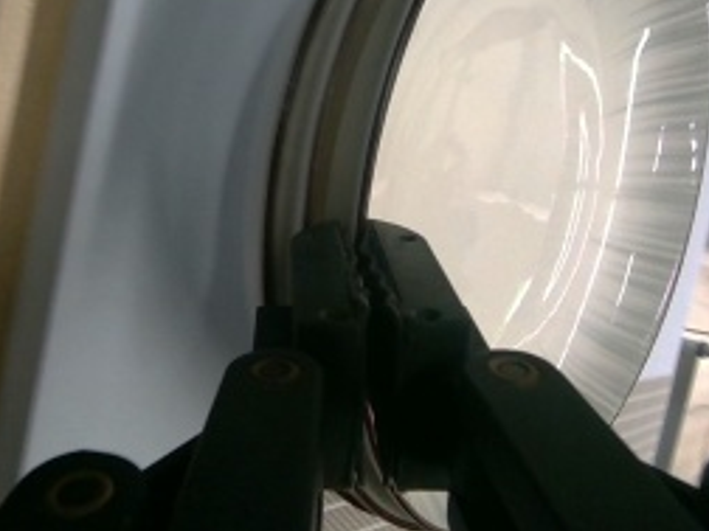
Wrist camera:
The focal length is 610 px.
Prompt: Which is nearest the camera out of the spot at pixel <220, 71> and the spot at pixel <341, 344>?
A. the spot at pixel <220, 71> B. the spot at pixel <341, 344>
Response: B

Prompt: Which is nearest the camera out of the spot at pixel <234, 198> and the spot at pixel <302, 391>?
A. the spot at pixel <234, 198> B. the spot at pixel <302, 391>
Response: B

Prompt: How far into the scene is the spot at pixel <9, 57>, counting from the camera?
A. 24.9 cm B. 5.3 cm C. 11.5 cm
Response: C

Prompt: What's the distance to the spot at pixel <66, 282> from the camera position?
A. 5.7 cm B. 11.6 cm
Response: B

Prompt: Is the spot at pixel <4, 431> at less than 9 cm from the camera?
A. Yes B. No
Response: B

